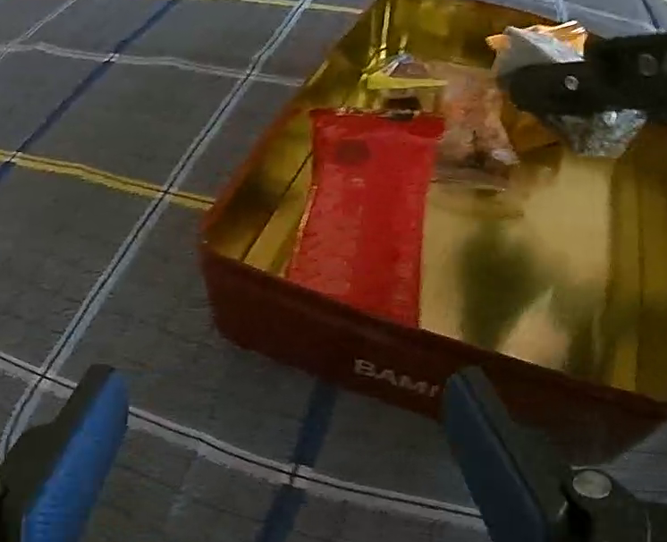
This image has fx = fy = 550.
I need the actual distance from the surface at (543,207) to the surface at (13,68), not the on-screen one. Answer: Around 0.364 m.
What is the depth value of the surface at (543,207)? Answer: The depth is 0.266 m.
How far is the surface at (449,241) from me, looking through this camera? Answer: It's 0.250 m away.
